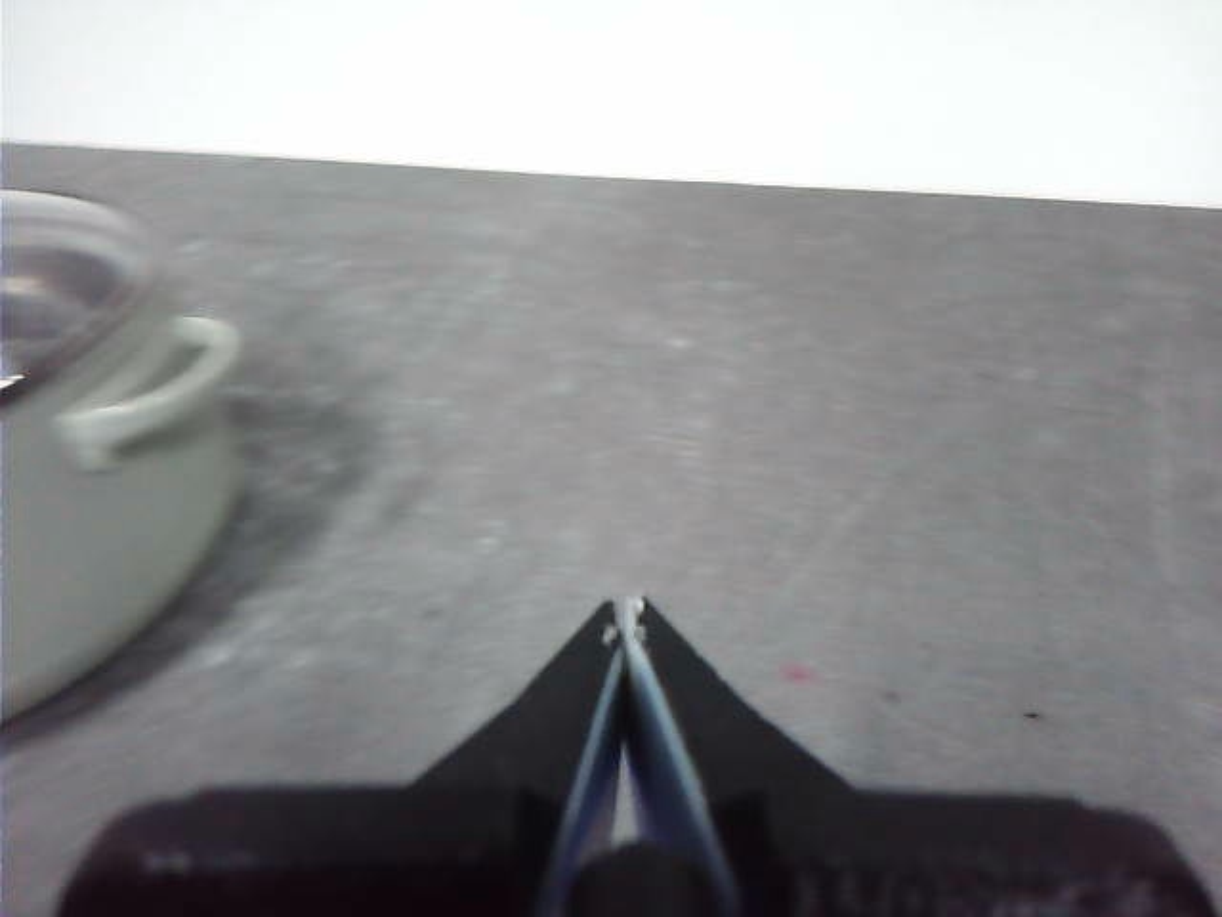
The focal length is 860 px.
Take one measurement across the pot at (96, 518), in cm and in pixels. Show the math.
Physical span: about 19.0 cm
Edge pixels: (122, 214), (122, 644)
Apparent span = 644 - 214 = 430 px
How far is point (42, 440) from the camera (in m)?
0.29
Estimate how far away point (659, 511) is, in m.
0.43
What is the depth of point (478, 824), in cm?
5.5
